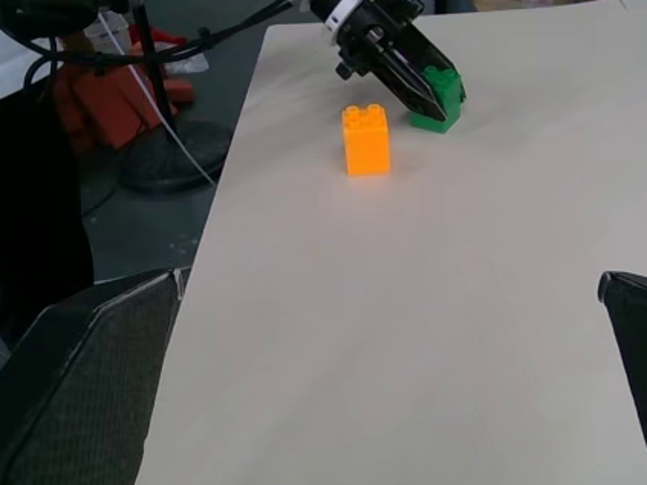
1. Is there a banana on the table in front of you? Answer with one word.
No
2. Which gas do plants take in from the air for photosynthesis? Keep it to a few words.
Carbon dioxide
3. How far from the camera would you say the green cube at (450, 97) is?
453 mm
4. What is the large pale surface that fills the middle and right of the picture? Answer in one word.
Table
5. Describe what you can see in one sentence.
A pale tabletop holds an orange block and a green block, with another black gripper at the green one and cables and reddish objects on the floor to the left.
